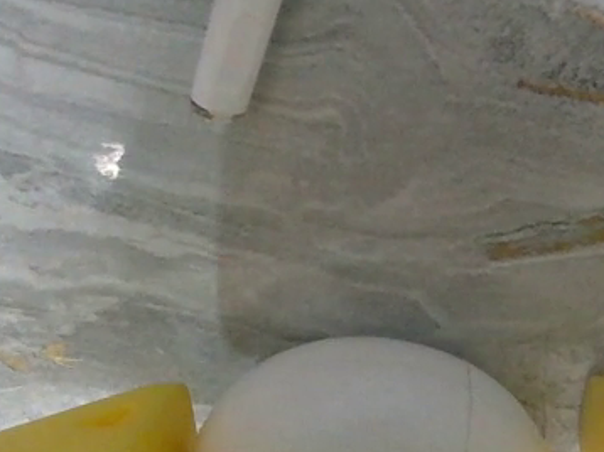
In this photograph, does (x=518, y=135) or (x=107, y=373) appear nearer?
(x=518, y=135)

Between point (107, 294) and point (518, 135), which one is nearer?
point (518, 135)

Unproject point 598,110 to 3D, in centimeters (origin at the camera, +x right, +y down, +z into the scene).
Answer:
(3.3, -1.3, 6.8)

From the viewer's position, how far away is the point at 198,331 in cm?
9.7

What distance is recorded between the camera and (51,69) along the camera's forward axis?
3.08 inches

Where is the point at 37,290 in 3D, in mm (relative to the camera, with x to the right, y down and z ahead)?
(-36, 9, 98)

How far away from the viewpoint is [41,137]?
8.4 cm

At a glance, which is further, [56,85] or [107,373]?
[107,373]

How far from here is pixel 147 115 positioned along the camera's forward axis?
0.079 metres

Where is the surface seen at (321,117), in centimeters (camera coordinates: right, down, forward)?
(0.2, -1.3, 7.5)

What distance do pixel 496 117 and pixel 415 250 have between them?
20mm

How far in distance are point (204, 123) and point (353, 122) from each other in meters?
0.018

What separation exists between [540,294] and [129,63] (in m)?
0.058

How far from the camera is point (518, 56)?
6.7 cm

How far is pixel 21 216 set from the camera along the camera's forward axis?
0.091 metres

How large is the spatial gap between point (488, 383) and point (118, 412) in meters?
0.047

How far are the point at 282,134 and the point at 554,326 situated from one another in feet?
0.143

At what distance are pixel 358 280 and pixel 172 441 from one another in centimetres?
3.2

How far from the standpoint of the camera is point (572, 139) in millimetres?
71

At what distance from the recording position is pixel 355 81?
2.83 inches

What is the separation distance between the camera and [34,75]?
3.11 inches
